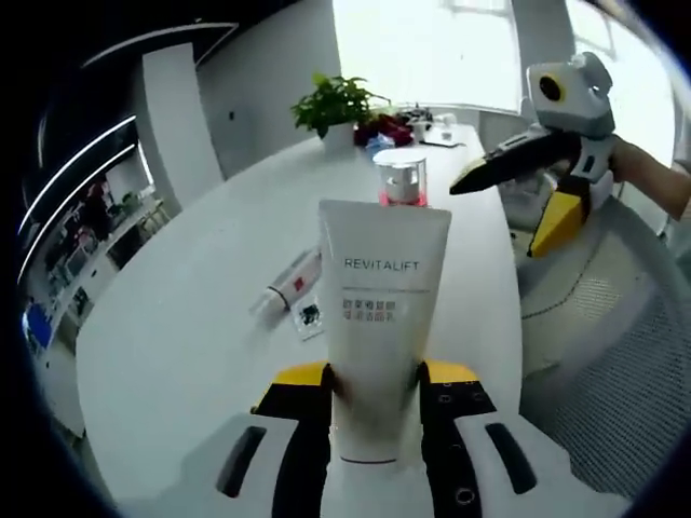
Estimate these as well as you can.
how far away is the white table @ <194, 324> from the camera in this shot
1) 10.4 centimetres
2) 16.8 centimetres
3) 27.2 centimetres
3
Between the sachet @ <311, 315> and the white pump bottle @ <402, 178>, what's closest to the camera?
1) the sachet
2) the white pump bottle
2
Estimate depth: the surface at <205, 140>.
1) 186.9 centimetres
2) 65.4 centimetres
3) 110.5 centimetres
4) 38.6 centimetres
1
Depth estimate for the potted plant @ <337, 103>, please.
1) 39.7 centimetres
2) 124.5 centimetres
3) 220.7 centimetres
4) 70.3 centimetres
4
